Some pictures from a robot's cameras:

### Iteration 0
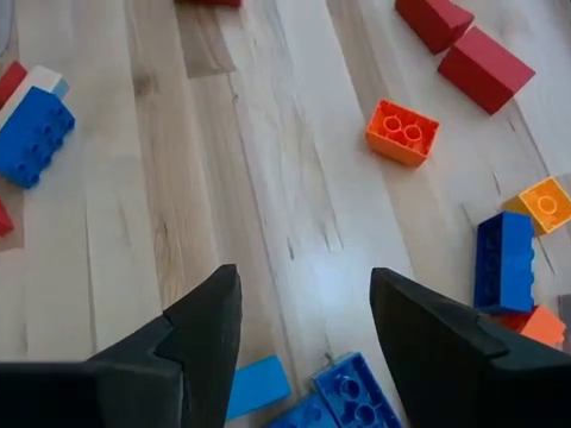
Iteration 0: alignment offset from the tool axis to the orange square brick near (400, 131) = right by 8.2 centimetres / up by 1.3 centimetres

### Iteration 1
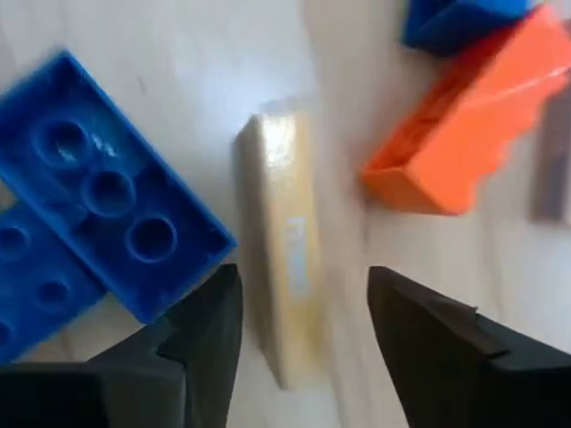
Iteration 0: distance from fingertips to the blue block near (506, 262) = 19.5 centimetres
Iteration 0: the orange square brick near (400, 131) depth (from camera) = 28.5 centimetres
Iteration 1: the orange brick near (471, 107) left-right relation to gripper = right
